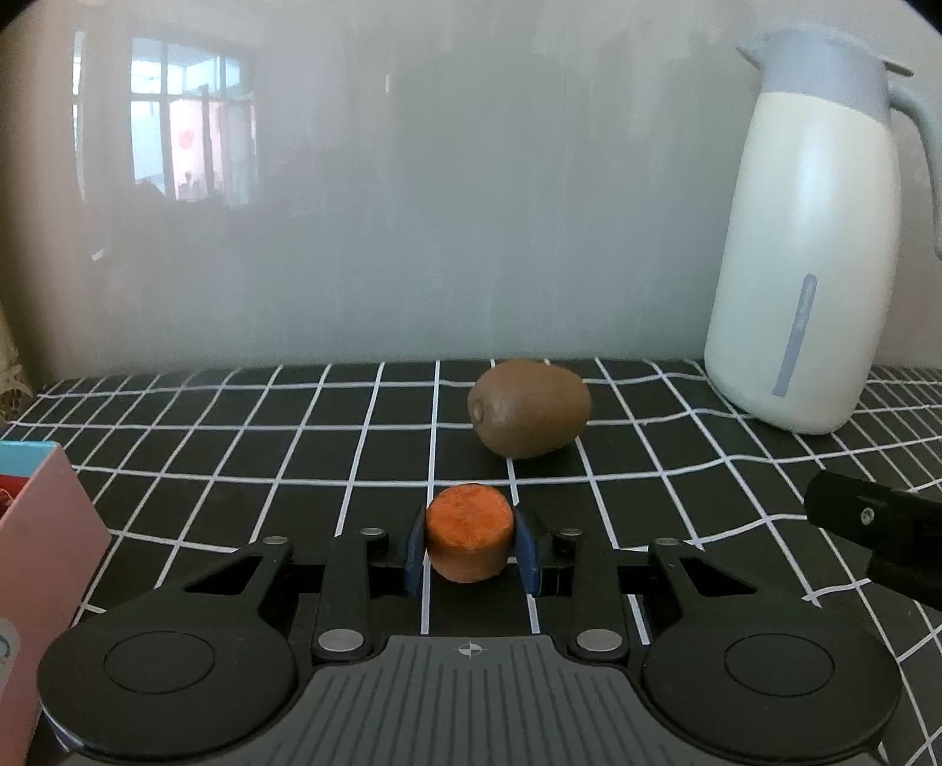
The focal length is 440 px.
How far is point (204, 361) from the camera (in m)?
0.335
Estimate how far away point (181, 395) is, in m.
0.273
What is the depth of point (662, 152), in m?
0.259
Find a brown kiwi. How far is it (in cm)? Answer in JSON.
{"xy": [528, 408], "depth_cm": 19.8}
